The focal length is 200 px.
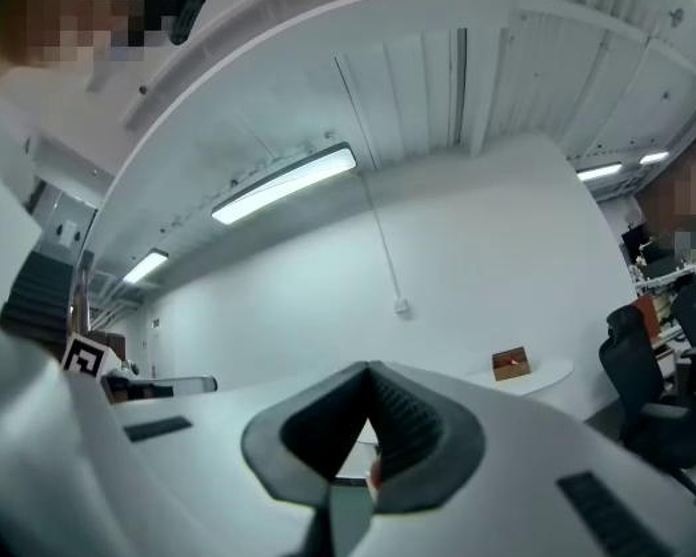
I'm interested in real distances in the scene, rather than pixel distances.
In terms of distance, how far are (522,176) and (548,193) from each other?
28.0 cm

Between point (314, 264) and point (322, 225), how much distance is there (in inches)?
14.99

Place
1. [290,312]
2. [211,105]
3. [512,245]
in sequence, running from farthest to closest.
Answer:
[290,312], [512,245], [211,105]

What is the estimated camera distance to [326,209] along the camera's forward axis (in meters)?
1.882

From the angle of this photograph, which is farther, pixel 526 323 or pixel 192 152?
pixel 192 152

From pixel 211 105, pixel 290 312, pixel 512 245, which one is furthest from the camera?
pixel 290 312

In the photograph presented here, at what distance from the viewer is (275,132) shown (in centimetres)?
125.6

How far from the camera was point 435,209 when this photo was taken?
148.8 centimetres

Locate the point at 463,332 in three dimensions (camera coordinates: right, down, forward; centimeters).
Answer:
(77.1, 37.8, 122.8)

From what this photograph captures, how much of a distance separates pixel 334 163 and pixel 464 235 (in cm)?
108.5

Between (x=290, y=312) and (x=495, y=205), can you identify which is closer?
(x=495, y=205)

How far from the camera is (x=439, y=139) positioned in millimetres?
1495

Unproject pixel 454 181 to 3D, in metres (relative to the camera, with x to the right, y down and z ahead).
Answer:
(0.907, -0.828, 1.483)

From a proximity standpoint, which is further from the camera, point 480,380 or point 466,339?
point 466,339

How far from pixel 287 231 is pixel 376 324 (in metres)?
1.280

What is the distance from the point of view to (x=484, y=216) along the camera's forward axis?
52.28 inches

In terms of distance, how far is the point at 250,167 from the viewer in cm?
151.5

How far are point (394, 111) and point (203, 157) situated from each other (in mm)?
1557

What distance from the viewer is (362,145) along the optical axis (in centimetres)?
150.8

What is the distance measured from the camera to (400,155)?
1.658m

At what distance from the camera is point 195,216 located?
1922 millimetres

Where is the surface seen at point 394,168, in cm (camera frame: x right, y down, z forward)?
(42.9, -104.9, 172.9)

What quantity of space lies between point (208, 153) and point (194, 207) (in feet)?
2.478
